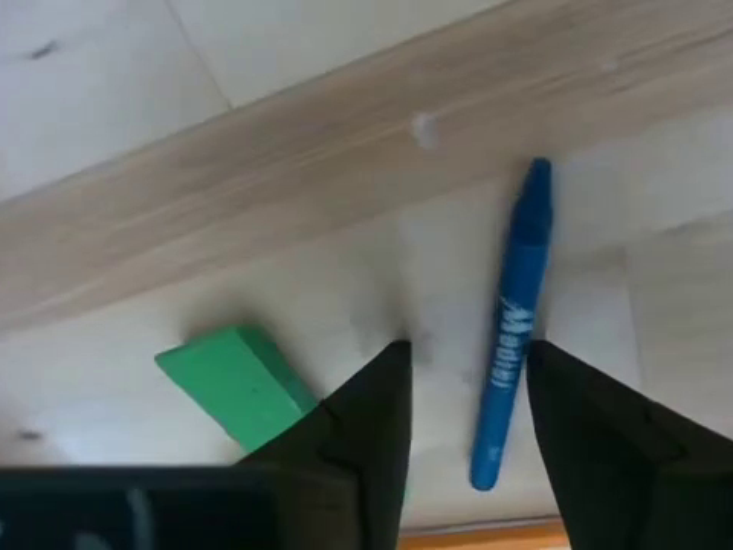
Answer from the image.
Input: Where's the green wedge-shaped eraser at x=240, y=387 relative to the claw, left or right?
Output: Left
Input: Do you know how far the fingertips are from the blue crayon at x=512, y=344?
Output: 0.011m
